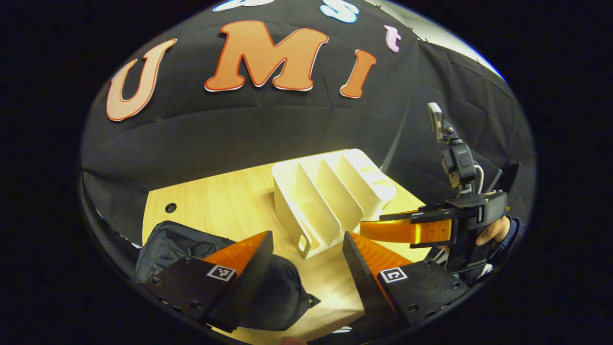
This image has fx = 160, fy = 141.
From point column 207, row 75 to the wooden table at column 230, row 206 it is 0.48 metres.
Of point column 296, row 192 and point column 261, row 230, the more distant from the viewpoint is point column 296, row 192.
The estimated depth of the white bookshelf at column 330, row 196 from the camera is 0.46 metres.
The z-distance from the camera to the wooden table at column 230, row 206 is 0.46 metres.
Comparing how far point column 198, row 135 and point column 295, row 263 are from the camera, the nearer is point column 295, row 263.
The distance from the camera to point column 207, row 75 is 0.28 metres.
